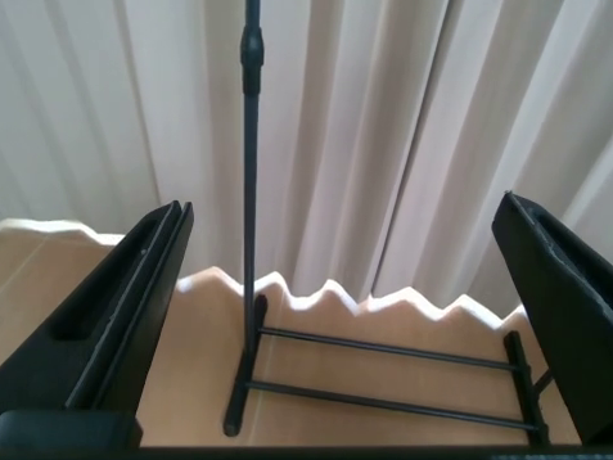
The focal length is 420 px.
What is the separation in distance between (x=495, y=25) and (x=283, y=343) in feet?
3.045

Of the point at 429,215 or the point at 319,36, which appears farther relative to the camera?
the point at 429,215

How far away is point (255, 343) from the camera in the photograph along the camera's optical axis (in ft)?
3.650

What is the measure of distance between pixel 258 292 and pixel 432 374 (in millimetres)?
568

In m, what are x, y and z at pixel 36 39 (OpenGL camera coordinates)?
(-0.615, 0.435, -0.955)

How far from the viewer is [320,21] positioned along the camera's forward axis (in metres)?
0.804

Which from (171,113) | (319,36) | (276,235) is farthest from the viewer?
(276,235)

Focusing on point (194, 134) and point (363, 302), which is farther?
point (363, 302)

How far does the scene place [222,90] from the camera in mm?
954

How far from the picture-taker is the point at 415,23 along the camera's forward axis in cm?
77.4

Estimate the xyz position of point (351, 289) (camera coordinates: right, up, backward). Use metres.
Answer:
(0.136, -0.183, -1.294)

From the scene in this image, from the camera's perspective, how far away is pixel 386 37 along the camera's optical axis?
82.9 cm

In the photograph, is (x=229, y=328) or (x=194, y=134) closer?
(x=194, y=134)

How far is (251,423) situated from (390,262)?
1.825ft

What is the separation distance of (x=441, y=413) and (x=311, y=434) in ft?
1.110

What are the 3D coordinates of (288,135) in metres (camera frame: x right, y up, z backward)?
(-0.044, 0.222, -0.992)

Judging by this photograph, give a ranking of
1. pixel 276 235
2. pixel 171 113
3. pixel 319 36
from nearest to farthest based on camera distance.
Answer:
pixel 319 36, pixel 171 113, pixel 276 235

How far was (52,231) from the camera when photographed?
144.8cm

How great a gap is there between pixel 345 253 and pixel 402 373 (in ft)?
1.215

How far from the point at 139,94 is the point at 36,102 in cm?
31.0

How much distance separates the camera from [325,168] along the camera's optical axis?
39.70 inches

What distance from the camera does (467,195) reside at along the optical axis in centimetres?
103.0

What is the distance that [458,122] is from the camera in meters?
0.907
